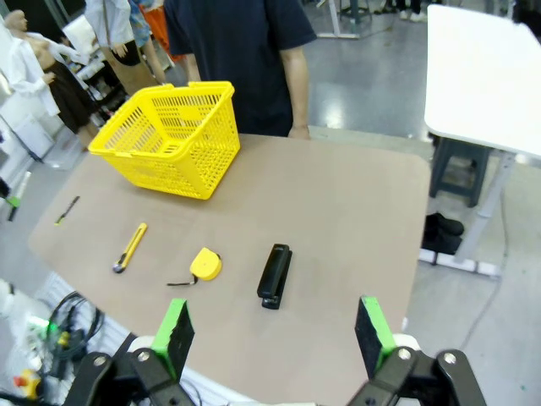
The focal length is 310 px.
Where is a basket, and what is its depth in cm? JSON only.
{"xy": [172, 139], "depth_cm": 91.0}
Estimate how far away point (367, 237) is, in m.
0.575
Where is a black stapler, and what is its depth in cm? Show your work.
Position in the image: (275, 274)
Endpoints: (266, 307), (281, 244)
Apparent span = sqrt((281 - 266)**2 + (307 - 244)**2) = 65 px
Real span ~ 11.8 cm
Depth = focal length * real span / apparent span = 310 * 11.8 / 65 = 56.3 cm
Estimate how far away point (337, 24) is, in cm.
289.7
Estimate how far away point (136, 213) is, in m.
0.779
